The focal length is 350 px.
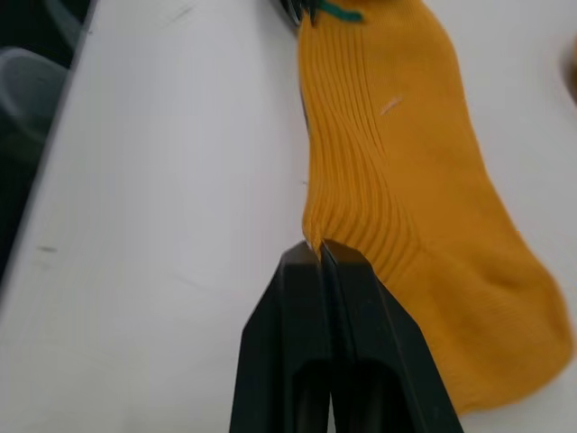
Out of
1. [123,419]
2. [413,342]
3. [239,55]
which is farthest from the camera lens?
[239,55]

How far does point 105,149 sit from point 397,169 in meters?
0.113

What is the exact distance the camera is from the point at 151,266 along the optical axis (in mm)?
120

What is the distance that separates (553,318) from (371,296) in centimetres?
7.8

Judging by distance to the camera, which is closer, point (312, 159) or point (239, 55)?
point (312, 159)

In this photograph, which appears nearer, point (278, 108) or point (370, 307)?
point (370, 307)

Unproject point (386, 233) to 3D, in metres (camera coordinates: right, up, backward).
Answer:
(0.030, -0.005, -0.109)

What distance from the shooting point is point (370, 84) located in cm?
15.1

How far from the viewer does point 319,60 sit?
0.155 m

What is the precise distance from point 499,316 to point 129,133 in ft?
0.485

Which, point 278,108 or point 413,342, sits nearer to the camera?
point 413,342

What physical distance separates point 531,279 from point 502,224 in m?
0.021

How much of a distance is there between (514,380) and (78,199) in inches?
6.05

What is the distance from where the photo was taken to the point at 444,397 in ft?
0.182

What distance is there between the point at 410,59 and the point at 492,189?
0.229ft

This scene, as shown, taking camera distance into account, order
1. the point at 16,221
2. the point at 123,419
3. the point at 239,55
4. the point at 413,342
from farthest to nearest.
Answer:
1. the point at 239,55
2. the point at 16,221
3. the point at 123,419
4. the point at 413,342

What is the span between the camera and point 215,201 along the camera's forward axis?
0.425 feet

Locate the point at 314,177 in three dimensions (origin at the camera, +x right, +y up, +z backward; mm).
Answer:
(9, 13, -123)

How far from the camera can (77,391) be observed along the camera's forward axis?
0.103m

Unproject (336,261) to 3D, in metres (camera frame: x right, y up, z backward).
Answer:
(0.010, -0.010, -0.075)

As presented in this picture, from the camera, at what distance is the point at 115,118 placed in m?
0.147

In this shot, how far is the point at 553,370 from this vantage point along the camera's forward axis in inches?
3.98

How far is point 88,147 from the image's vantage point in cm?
14.0
